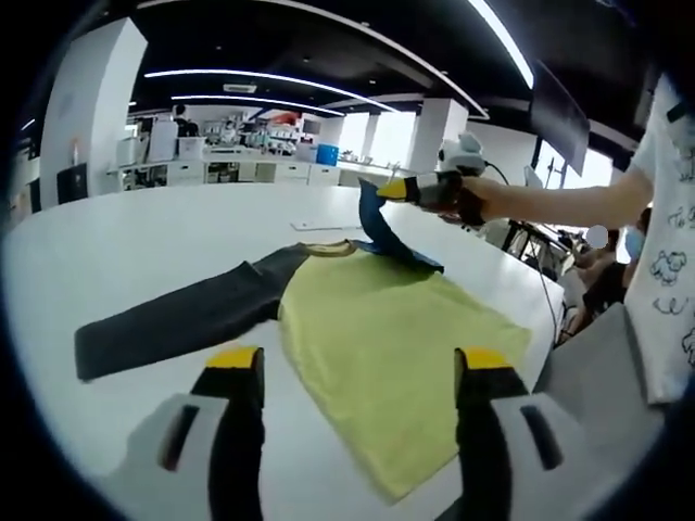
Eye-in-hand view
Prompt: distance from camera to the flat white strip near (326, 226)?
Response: 2.0 feet

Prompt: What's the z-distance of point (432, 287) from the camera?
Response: 1.4 feet

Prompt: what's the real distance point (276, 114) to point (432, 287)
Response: 23.8 feet

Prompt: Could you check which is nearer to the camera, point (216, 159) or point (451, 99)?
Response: point (216, 159)

